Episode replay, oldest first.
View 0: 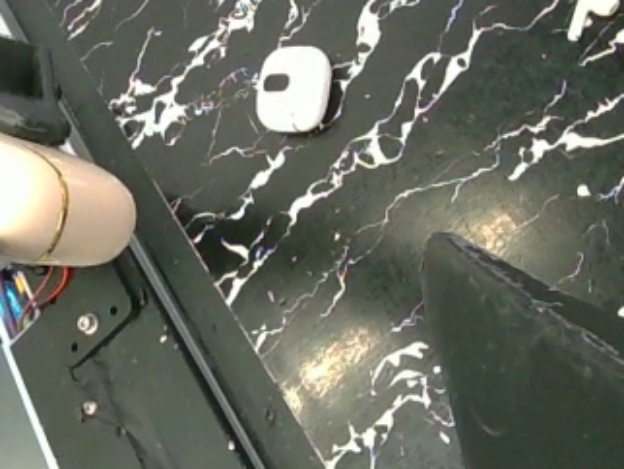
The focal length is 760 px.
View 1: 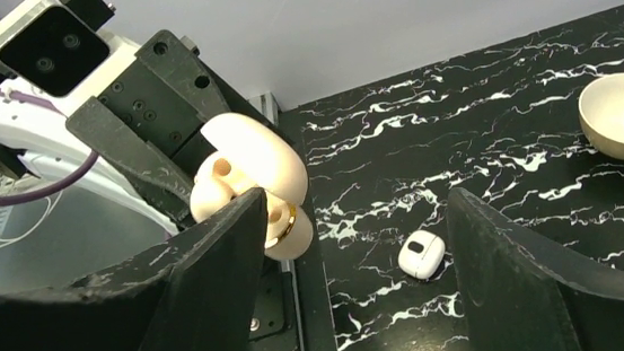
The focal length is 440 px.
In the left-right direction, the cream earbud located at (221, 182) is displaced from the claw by 5.0 cm to the left.
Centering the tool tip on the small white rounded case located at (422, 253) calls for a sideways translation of 7.4 cm to the right.
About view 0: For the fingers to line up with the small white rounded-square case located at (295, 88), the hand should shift 5.5 cm to the right.
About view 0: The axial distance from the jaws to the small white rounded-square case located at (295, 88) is 24.0 cm.
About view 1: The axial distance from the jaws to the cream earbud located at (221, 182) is 1.4 cm.
